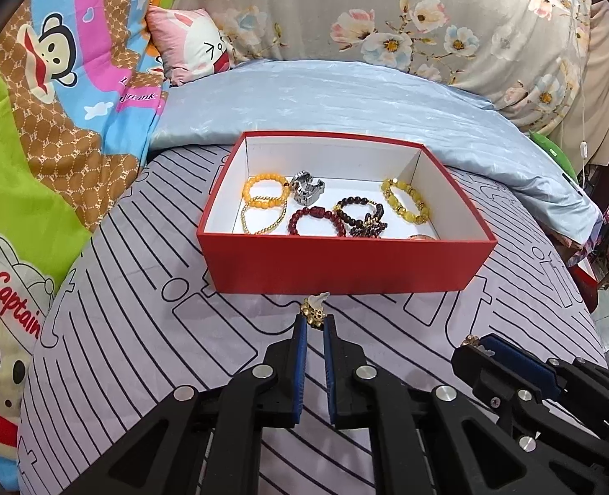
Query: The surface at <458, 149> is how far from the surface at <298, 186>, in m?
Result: 0.309 m
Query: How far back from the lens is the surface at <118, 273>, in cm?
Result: 20.4 cm
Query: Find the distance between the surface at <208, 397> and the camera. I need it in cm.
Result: 7.1 cm
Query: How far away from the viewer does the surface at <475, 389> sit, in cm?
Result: 8.4 cm
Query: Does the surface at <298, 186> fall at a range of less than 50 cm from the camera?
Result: yes
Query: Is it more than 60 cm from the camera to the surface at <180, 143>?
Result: no
